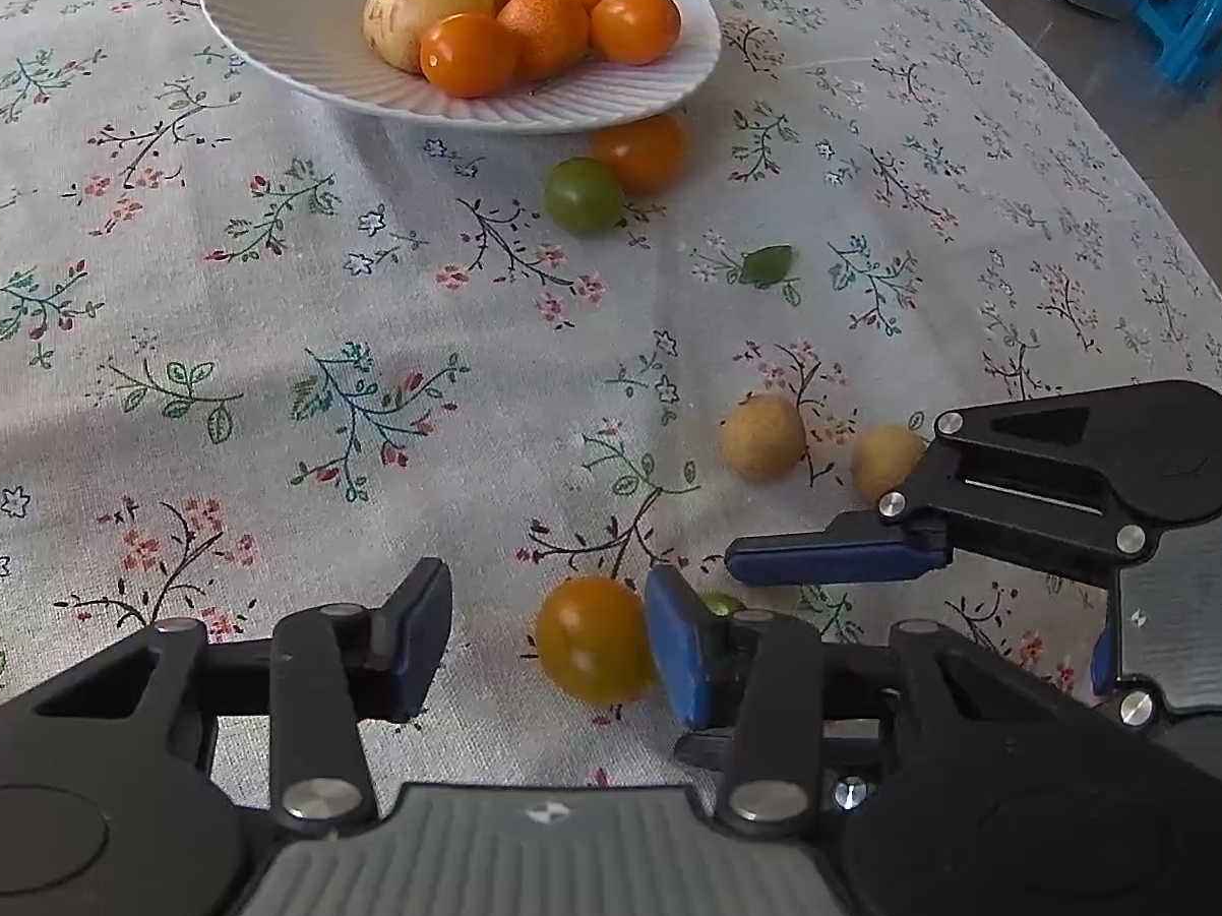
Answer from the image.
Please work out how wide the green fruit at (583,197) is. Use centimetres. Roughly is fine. 3 cm.
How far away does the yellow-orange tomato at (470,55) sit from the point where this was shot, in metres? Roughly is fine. 0.23 m.
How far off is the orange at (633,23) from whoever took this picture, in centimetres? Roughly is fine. 25 cm.
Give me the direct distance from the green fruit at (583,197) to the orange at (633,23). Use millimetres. 75 mm.
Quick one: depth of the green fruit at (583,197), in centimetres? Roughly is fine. 24 cm.
